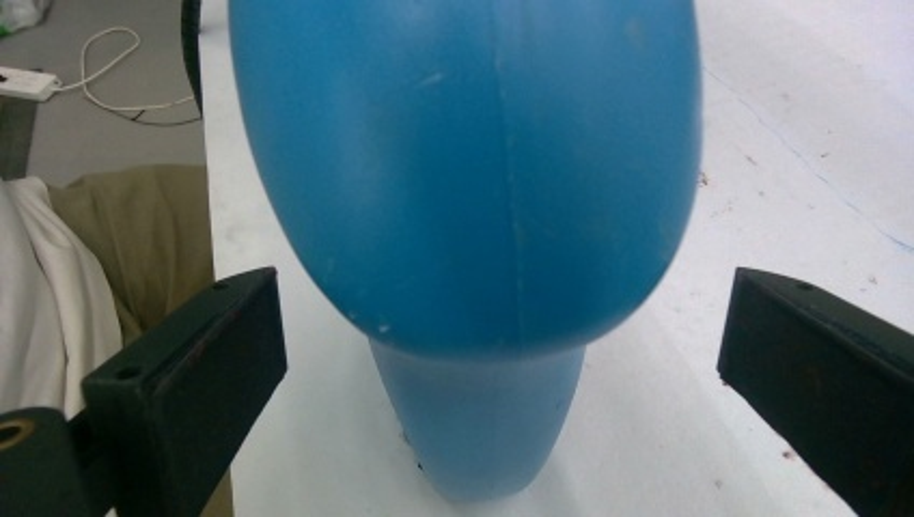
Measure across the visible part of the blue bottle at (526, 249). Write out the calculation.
Real size ≈ 3.7 cm
Edge pixels: (296, 249), (673, 249)
Size in pixels = 673 - 296 = 377 px
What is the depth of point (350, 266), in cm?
4.3
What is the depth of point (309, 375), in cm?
19.6
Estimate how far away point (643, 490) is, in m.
0.167
